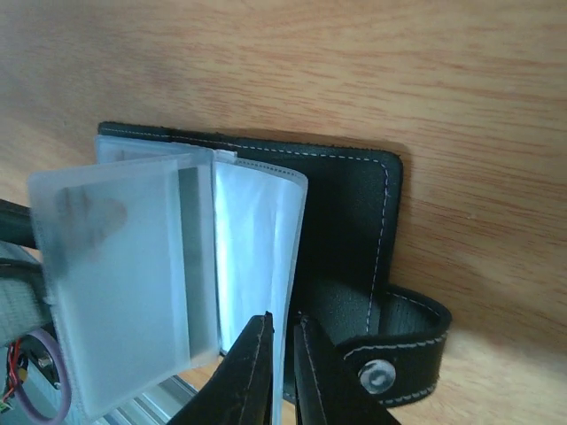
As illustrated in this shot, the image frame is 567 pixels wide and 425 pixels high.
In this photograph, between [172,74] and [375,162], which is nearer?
[375,162]

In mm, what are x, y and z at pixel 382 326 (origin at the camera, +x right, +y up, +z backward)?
(32, -37, -109)

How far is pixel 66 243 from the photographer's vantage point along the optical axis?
10.2cm

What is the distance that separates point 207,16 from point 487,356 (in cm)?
14.2

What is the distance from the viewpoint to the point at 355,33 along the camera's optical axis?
9.7 cm

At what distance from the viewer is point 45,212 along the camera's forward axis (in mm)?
95

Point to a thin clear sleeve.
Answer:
(252, 248)

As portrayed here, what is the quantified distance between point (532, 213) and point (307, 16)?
81 mm

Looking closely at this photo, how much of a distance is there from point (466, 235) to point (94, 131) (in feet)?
0.608

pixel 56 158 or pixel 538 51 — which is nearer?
pixel 538 51

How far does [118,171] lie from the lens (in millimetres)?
108

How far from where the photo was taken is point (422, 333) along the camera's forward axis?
0.285 feet

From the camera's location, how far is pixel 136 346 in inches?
4.97

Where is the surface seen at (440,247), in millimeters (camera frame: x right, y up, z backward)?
(45, -11, -97)

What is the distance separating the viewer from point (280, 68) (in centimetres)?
11.3

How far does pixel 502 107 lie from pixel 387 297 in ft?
0.199

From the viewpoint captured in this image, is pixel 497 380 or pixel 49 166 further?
pixel 49 166

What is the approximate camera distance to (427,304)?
100 millimetres

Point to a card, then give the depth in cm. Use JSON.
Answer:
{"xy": [124, 274], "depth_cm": 11.7}
